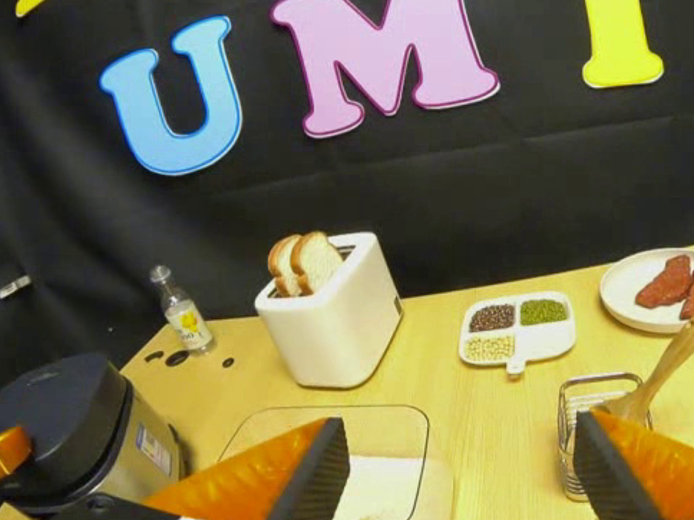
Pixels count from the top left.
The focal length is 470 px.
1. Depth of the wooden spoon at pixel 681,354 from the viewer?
24.6 cm
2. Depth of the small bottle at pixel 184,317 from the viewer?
78.2 cm
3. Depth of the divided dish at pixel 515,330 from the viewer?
57.8 cm
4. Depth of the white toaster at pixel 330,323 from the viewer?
56.4 cm
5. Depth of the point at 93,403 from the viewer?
37.3 cm
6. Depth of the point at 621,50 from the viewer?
62.5 cm
